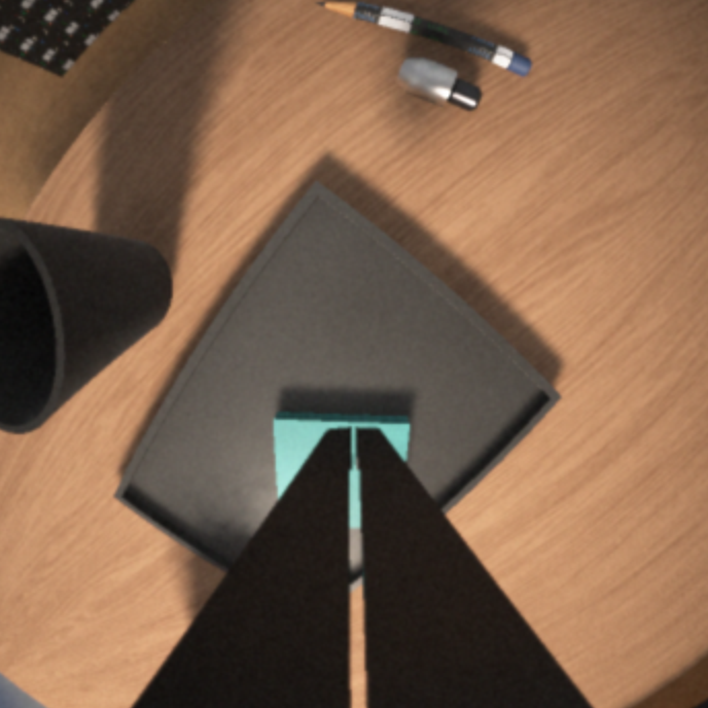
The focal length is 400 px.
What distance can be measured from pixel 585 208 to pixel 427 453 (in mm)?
151

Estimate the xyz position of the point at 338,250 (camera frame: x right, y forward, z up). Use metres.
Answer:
(-0.007, 0.172, 0.046)

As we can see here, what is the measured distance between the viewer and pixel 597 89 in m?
0.15

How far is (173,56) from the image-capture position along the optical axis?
146 mm

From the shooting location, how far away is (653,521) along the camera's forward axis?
221 millimetres

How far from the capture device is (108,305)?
11.3cm

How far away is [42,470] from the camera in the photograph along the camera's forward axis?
211mm

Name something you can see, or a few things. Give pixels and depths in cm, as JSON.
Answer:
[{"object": "pencil", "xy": [433, 33], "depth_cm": 13.8}, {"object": "tray", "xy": [328, 355], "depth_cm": 18.5}, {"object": "plug", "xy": [437, 83], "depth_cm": 13.7}, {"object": "cup", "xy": [17, 317], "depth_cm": 12.4}]

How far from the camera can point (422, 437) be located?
0.644 ft

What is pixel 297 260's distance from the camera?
173 mm

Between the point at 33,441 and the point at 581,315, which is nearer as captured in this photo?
the point at 581,315

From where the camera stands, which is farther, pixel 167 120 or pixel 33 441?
pixel 33 441

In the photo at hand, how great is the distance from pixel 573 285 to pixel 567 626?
292mm

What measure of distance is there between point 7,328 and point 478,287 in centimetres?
21.0

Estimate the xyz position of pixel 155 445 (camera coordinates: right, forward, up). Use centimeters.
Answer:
(-11.2, 19.9, -5.1)

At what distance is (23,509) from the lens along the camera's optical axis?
0.22 meters

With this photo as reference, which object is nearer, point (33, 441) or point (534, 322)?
point (534, 322)

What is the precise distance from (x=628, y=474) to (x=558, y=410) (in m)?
0.08
